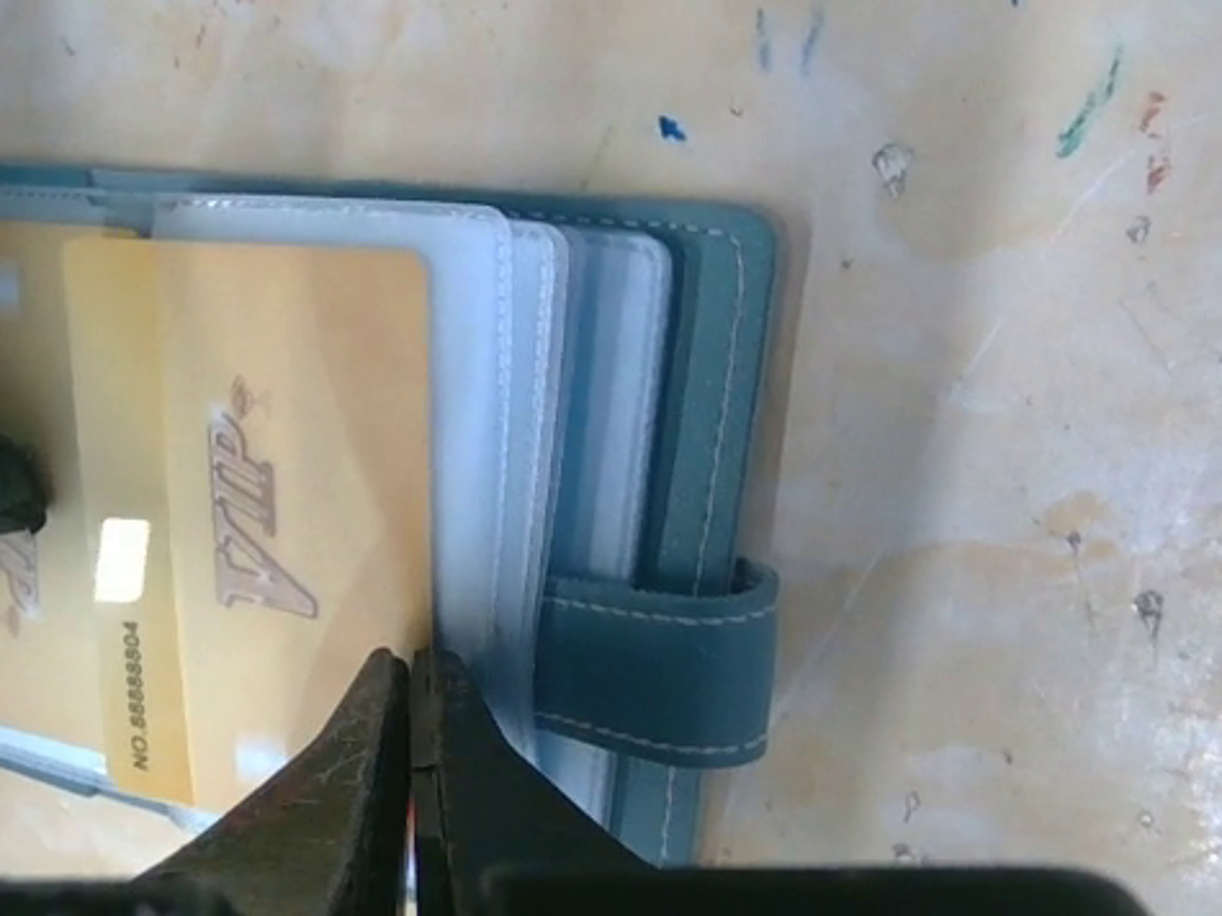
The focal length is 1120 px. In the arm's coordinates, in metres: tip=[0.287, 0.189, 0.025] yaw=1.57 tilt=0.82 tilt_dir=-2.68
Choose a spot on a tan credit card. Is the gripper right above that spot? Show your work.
Tan credit card: pixel (245, 343)
Where the gripper would land: (458, 647)
Gap right in the picture ≈ -0.025 m
Gap up in the picture ≈ 0.043 m
Picture right, in the arm's axes = (cos(yaw), sin(yaw)) = (cos(1.57), sin(1.57)) = (0.001, 1.000)
Picture up, in the arm's axes = (-sin(yaw), cos(yaw)) = (-1.000, 0.001)
Move = gap right × picture right + gap up × picture up = -0.025 × (0.001, 1.000) + 0.043 × (-1.000, 0.001) = (-0.043, -0.025) m
Target = tip + move = (0.287, 0.189) + (-0.043, -0.025) = (0.244, 0.164) m
Distance to move = √((-0.043)² + (-0.025)²) = 0.050 m
Lined up (within 0.02 m)? 0.050 ≥ 0.02, so no
